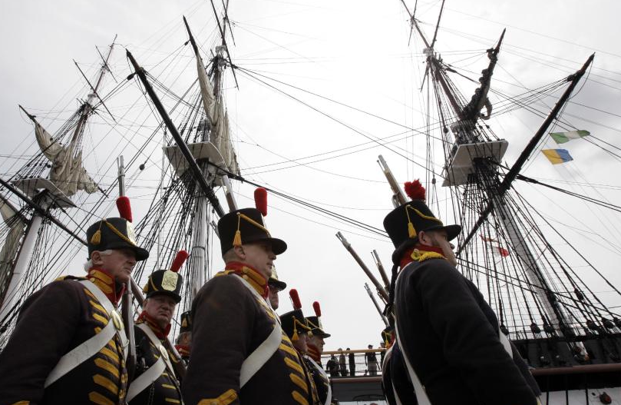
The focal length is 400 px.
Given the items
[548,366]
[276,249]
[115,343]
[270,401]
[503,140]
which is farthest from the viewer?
[503,140]

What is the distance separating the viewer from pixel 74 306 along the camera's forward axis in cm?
212

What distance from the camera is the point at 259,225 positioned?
103 inches

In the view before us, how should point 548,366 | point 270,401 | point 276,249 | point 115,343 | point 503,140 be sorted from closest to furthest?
point 270,401, point 115,343, point 276,249, point 548,366, point 503,140

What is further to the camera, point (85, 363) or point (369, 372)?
point (369, 372)

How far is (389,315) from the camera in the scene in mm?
4923

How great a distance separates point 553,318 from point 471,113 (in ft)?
33.4

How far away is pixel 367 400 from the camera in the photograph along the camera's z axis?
33.2 ft

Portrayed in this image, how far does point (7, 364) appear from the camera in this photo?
5.85ft

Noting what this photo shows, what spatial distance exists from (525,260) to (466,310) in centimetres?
1643

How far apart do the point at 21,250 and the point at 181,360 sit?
22.1 metres

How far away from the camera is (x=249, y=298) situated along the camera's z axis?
2.09 metres

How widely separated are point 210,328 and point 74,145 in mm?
30139

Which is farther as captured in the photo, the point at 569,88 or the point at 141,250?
the point at 569,88

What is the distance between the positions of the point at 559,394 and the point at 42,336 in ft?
31.7

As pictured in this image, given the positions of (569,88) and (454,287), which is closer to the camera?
(454,287)

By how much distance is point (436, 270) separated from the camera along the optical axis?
2031 mm

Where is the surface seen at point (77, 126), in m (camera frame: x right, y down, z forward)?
(-16.65, -5.41, 27.79)

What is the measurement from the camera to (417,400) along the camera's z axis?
2.03 m

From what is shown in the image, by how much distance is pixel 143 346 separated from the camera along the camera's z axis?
3.09 meters

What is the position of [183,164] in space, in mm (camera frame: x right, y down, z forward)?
(-5508, -1620, 17053)

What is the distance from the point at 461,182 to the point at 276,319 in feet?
67.0

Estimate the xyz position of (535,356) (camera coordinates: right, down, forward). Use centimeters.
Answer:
(554, 379, 1026)
